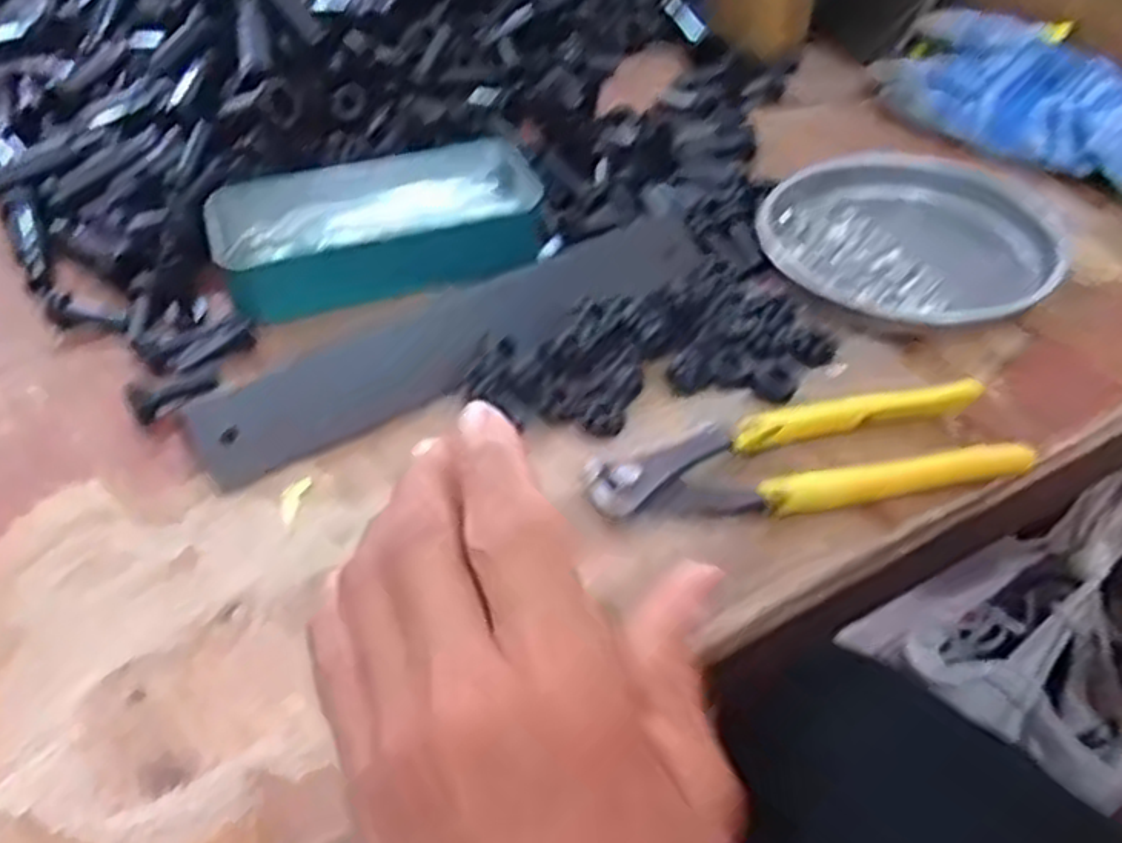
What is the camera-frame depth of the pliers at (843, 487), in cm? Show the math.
Edges: (599, 512), (1029, 447)
Actual size parallel to the image plane ≈ 16.8 cm
Size in pixels = √((1029 - 599)² + (512 - 447)²) = 435 px
Focal length ≈ 980 px
Depth = focal length × actual size / size in pixels = 980 × 16.8 / 435 = 37.8 cm
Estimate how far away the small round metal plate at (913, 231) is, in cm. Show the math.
Edges: (763, 200), (1061, 282)
Actual size parallel to the image plane ≈ 14.7 cm
Size in pixels = √((1061 - 763)² + (282 - 200)²) = 309 px
Depth = focal length × actual size / size in pixels = 980 × 14.7 / 309 = 46.6 cm
